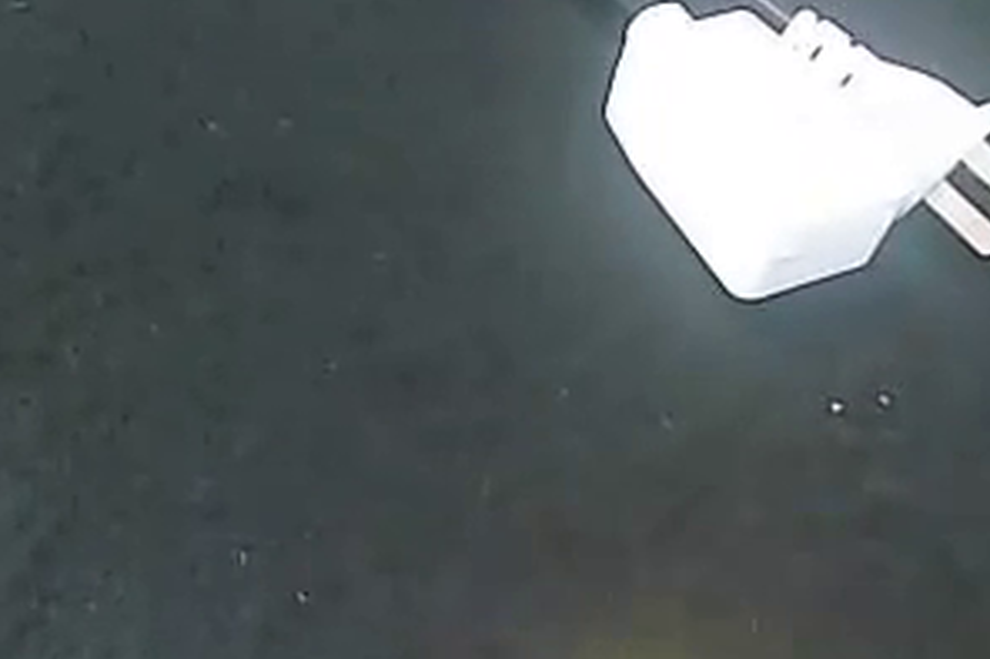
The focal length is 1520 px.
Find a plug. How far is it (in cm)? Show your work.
Pixel: (784, 145)
Opposite edges: (632, 166), (970, 103)
Size in the image = √((970 - 632)² + (166 - 103)²) = 344 px
Physical size ≈ 5.6 cm
Depth = focal length × physical size / size in the image = 1520 × 5.6 / 344 = 24.7 cm
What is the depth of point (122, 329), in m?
0.235
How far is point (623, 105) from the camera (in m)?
0.264
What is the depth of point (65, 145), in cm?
25.2
